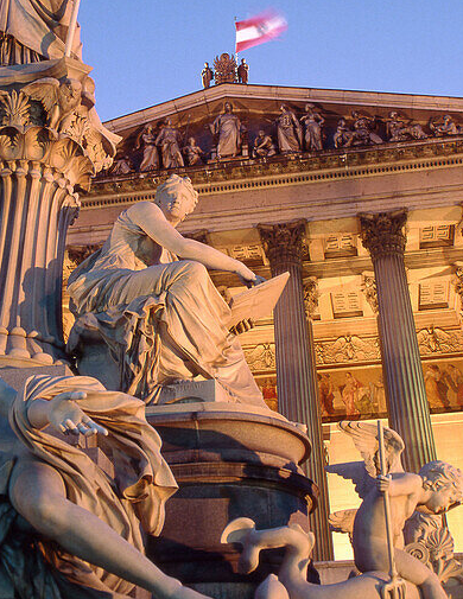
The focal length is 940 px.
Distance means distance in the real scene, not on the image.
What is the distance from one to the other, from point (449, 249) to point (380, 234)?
4441 mm

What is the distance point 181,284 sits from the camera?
6.16 metres

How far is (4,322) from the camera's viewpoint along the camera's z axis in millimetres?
6493

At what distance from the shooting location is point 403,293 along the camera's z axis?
83.9ft

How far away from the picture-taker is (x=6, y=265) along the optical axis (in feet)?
22.2

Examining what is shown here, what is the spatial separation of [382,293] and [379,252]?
1.38 m

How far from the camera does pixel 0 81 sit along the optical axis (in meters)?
7.14

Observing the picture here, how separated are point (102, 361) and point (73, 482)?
240cm

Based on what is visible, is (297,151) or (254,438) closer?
(254,438)

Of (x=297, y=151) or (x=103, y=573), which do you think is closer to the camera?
(x=103, y=573)

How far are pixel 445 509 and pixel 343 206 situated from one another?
21488 millimetres

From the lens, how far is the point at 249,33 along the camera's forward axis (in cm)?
3007

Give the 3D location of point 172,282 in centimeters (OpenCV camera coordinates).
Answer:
(-38, -11, 619)

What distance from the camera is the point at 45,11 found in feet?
25.5

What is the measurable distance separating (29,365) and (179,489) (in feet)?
4.68

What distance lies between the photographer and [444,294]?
32.7 m

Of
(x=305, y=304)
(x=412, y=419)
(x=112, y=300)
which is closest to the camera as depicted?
(x=112, y=300)

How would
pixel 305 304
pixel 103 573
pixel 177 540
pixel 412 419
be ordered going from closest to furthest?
pixel 103 573, pixel 177 540, pixel 412 419, pixel 305 304

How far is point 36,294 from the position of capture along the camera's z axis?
6.70m

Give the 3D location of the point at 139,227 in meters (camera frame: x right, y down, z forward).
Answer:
(-0.68, -0.54, 6.94)

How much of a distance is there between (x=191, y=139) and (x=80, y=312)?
23.8 meters

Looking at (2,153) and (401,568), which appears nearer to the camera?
(401,568)

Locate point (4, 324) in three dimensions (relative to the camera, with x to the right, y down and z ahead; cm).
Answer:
(-156, 17, 648)
